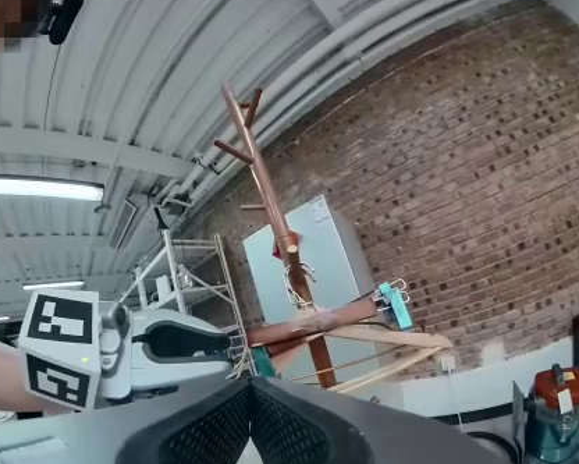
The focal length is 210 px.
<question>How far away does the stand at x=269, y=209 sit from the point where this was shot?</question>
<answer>The range from the camera to the stand at x=269, y=209 is 43 centimeters.</answer>
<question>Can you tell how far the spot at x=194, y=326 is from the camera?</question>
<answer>The depth of the spot at x=194, y=326 is 20 centimeters.</answer>
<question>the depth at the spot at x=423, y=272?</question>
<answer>The camera sees the spot at x=423, y=272 at a depth of 120 centimeters.</answer>
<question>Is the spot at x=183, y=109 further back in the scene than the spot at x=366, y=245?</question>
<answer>yes</answer>
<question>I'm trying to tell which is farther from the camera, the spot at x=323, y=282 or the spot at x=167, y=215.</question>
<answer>In this photo, of the spot at x=323, y=282 and the spot at x=167, y=215, the more distant one is the spot at x=167, y=215.</answer>
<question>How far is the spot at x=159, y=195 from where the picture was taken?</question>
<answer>Relative to the camera, the spot at x=159, y=195 sits at a depth of 223 centimeters.</answer>
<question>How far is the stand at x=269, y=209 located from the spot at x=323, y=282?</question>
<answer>The distance of the stand at x=269, y=209 from the spot at x=323, y=282 is about 57 centimeters.</answer>
